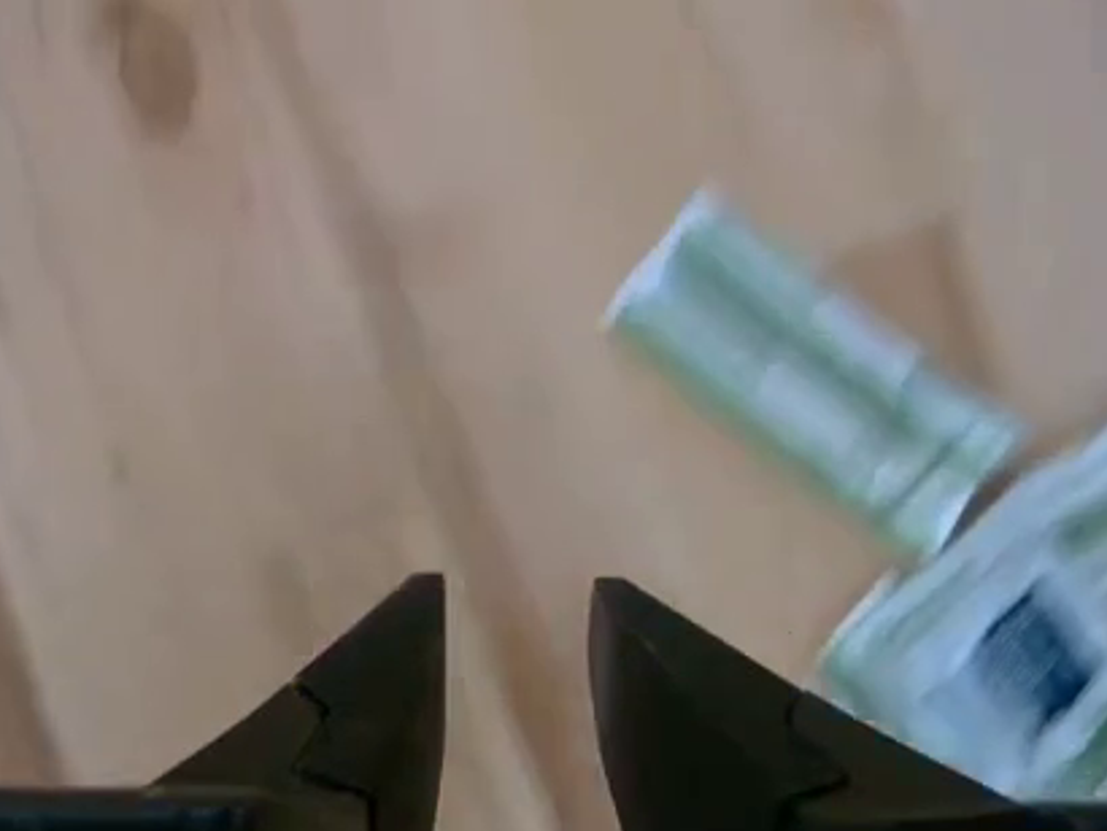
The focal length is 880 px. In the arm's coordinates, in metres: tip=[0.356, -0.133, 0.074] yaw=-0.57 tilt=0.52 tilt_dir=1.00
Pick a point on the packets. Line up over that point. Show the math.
Packets: at (1040, 635)
Spot straight below the gripper: (499, 630)
Offset right in the image ~ 0.110 m
Offset up in the image ~ -0.002 m
Image right, in the arm's axes = (cos(yaw), sin(yaw)) = (cos(-0.57), sin(-0.57)) = (0.842, -0.540)
Image up, in the arm's axes = (-sin(yaw), cos(yaw)) = (0.540, 0.842)
Move = offset right * image right + offset up * image up = 0.110 * (0.842, -0.540) + (-0.002) * (0.540, 0.842) = (0.092, -0.061) m
New position = tip + move = (0.356, -0.133) + (0.092, -0.061) = (0.448, -0.194) m
Length of the move = sqrt(0.092**2 + (-0.061)**2) = 0.110 m
Already lined up (within 0.02 m)? 0.110 >= 0.02, so no
